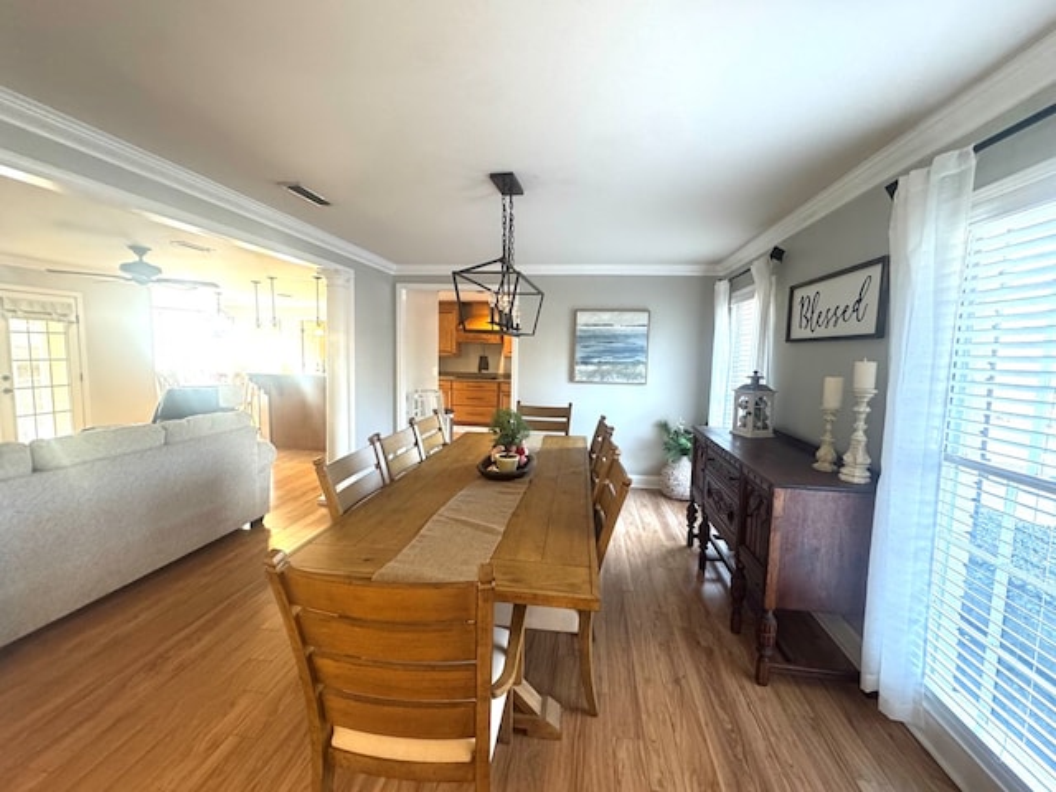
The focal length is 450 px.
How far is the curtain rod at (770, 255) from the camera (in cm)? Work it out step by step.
Opposite edges: (726, 274), (786, 252)
Physical size ≈ 42.2 cm
Apparent size = sqrt((786 - 726)^2 + (274 - 252)^2) = 64 px
Depth = focal length * physical size / apparent size = 450 * 42.2 / 64 = 296.7 cm
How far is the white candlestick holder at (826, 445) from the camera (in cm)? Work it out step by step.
Opposite edges: (828, 410), (824, 472)
Physical size ≈ 29.2 cm
Apparent size = sqrt((828 - 824)^2 + (472 - 410)^2) = 62 px
Depth = focal length * physical size / apparent size = 450 * 29.2 / 62 = 211.9 cm
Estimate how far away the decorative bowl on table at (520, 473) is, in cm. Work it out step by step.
Opposite edges: (476, 468), (531, 468)
Physical size ≈ 28.1 cm
Apparent size = 531 - 476 = 55 px
Depth = focal length * physical size / apparent size = 450 * 28.1 / 55 = 229.9 cm
